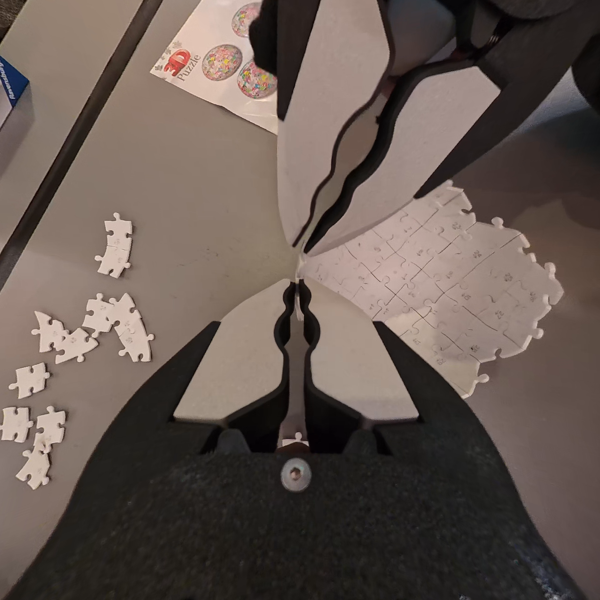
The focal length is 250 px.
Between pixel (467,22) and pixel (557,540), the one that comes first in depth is pixel (467,22).
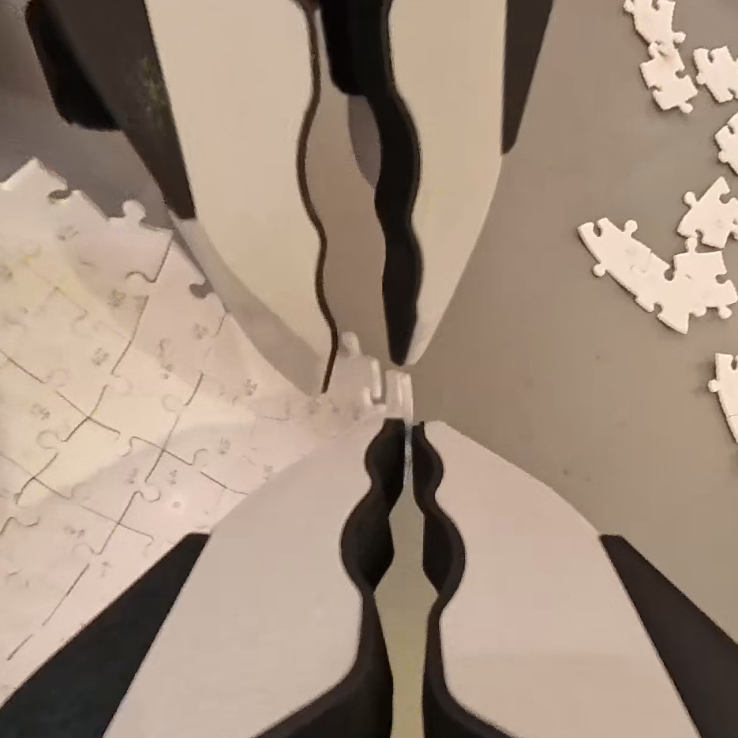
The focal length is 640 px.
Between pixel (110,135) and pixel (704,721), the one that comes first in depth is pixel (704,721).
